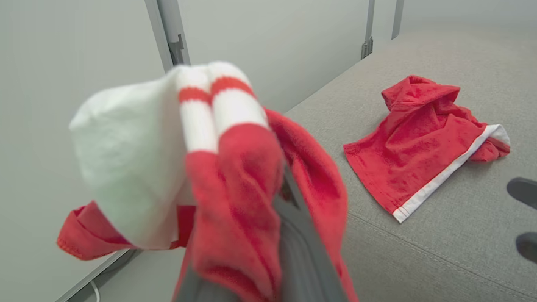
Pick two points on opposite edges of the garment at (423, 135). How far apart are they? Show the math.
Actual size ≈ 18.7 cm
Opposite edges: (359, 177), (466, 108)
Size in the image = √((466 - 359)² + (177 - 108)²) = 127 px
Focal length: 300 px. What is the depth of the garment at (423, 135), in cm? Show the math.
Depth = focal length · actual size / size in the image = 300 · 18.7 / 127 = 44.2 cm
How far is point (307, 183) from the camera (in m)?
0.092
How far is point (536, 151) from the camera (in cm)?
43.9
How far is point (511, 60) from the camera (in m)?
0.713
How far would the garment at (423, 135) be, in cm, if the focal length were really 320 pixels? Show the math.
Depth = focal length · actual size / size in the image = 320 · 18.7 / 127 = 47.1 cm
